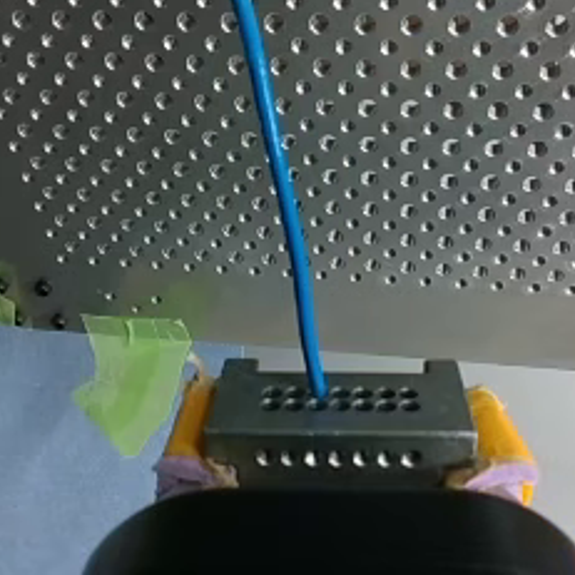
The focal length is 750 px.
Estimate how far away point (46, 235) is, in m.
0.446
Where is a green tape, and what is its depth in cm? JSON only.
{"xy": [140, 344], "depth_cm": 50.6}
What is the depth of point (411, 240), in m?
0.409
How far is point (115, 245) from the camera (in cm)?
44.2
